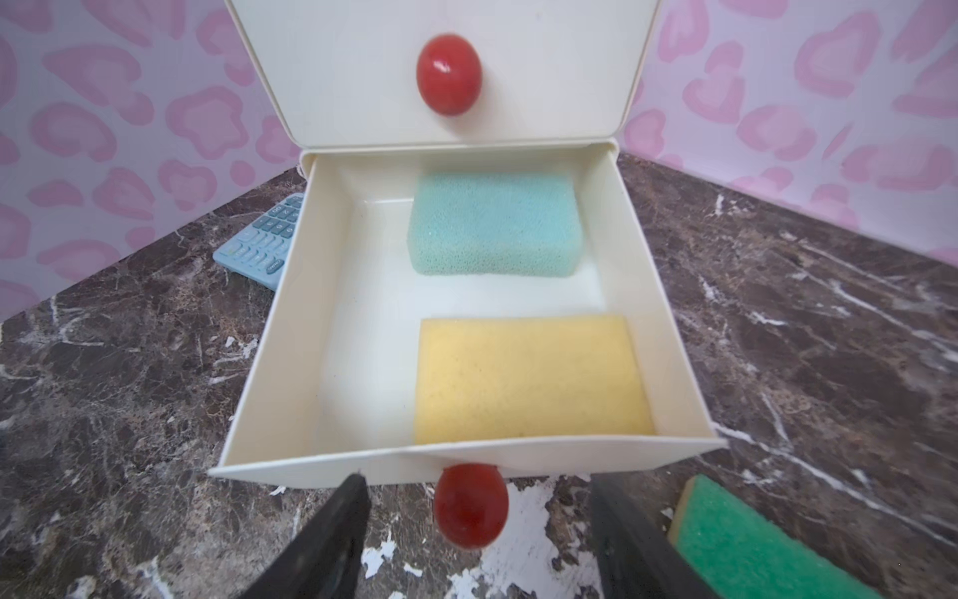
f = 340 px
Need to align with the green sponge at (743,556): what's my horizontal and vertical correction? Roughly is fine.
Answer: Right: 14 cm / down: 11 cm
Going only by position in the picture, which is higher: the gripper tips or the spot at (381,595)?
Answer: The gripper tips
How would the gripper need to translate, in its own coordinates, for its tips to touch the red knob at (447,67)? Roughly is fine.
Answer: Left: 1 cm / up: 11 cm / forward: 12 cm
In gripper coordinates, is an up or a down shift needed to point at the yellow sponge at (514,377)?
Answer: Down
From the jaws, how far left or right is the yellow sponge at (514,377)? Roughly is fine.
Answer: Right: 2 cm
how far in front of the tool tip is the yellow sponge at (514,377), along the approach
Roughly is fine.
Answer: 8 cm
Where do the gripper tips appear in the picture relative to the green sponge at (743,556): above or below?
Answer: Above
